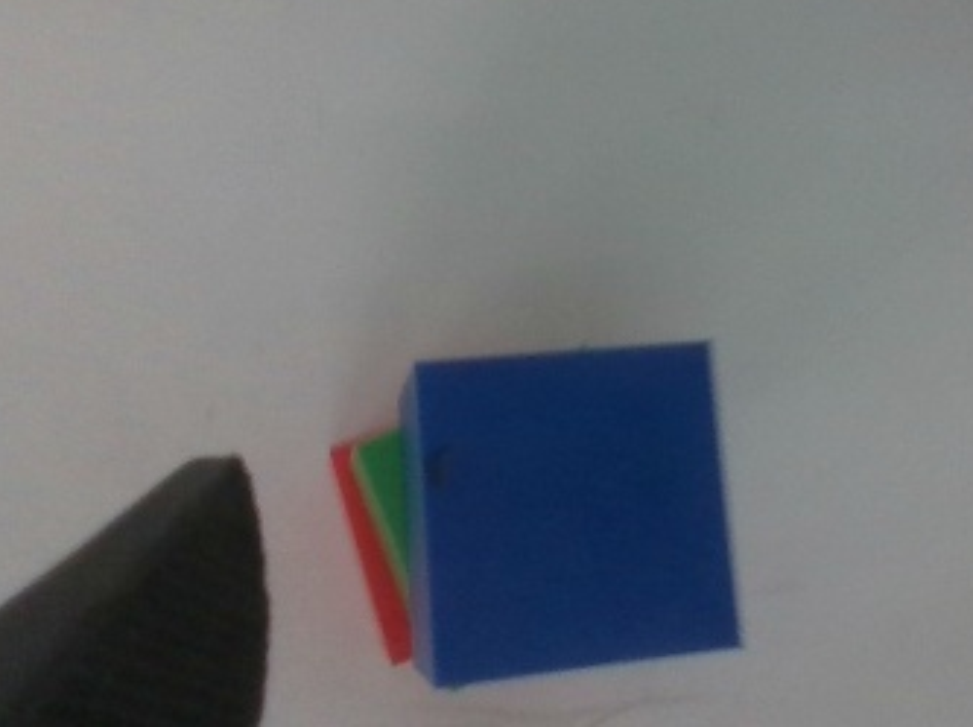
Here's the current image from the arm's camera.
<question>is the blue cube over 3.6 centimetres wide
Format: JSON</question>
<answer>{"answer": true}</answer>
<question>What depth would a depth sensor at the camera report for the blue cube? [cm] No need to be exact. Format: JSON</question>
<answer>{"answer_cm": 22}</answer>
